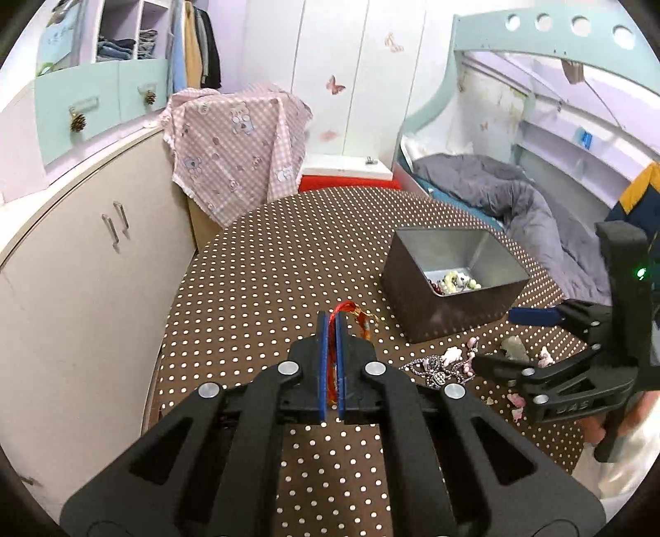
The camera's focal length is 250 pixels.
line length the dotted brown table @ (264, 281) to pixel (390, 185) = 139.5 centimetres
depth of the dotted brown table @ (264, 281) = 26.7 centimetres
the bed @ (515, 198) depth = 98.1 centimetres
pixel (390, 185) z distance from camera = 150.8 centimetres
